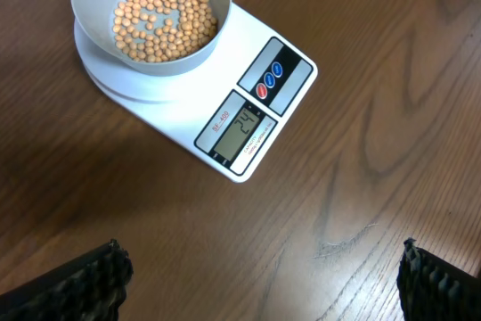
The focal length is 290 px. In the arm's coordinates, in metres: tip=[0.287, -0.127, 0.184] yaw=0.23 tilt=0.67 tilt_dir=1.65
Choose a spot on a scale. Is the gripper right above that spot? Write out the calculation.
Scale: pixel (220, 107)
Where the gripper would land: (240, 236)
Offset right in the picture ≈ -0.024 m
Offset up in the picture ≈ 0.120 m
Picture right, in the arm's axes = (cos(yaw), sin(yaw)) = (cos(0.23), sin(0.23)) = (0.974, 0.228)
Picture up, in the arm's axes = (-sin(yaw), cos(yaw)) = (-0.228, 0.974)
Move = offset right * picture right + offset up * picture up = -0.024 * (0.974, 0.228) + 0.120 * (-0.228, 0.974) = (-0.051, 0.111) m
Target = tip + move = (0.287, -0.127) + (-0.051, 0.111) = (0.236, -0.016) m
Length of the move = sqrt((-0.051)^2 + 0.111^2) = 0.122 m
Lined up (within 0.02 m)? 0.122 >= 0.02, so no
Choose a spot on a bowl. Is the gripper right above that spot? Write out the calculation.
Bowl: pixel (184, 63)
Where the gripper would land: (240, 236)
Offset right in the picture ≈ -0.050 m
Offset up in the picture ≈ 0.133 m
Picture right, in the arm's axes = (cos(yaw), sin(yaw)) = (cos(0.23), sin(0.23)) = (0.974, 0.228)
Picture up, in the arm's axes = (-sin(yaw), cos(yaw)) = (-0.228, 0.974)
Move = offset right * picture right + offset up * picture up = -0.050 * (0.974, 0.228) + 0.133 * (-0.228, 0.974) = (-0.079, 0.118) m
Target = tip + move = (0.287, -0.127) + (-0.079, 0.118) = (0.208, -0.009) m
Length of the move = sqrt((-0.079)^2 + 0.118^2) = 0.142 m
Lined up (within 0.02 m)? 0.142 >= 0.02, so no
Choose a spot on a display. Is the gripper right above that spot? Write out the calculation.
Display: pixel (245, 121)
Where the gripper would land: (240, 236)
Offset right in the picture ≈ 0.001 m
Offset up in the picture ≈ 0.109 m
Picture right, in the arm's axes = (cos(yaw), sin(yaw)) = (cos(0.23), sin(0.23)) = (0.974, 0.228)
Picture up, in the arm's axes = (-sin(yaw), cos(yaw)) = (-0.228, 0.974)
Move = offset right * picture right + offset up * picture up = 0.001 * (0.974, 0.228) + 0.109 * (-0.228, 0.974) = (-0.024, 0.106) m
Target = tip + move = (0.287, -0.127) + (-0.024, 0.106) = (0.263, -0.021) m
Length of the move = sqrt((-0.024)^2 + 0.106^2) = 0.109 m
Lined up (within 0.02 m)? 0.109 >= 0.02, so no
